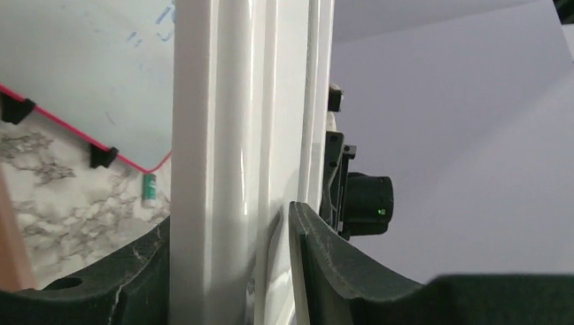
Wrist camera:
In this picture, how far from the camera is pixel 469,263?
around 95.3cm
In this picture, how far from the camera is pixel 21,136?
around 40.9cm
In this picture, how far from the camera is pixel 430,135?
around 100.4cm
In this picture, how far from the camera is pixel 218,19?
around 9.0cm
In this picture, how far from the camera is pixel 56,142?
around 46.3cm
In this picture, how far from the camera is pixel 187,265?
around 9.4cm
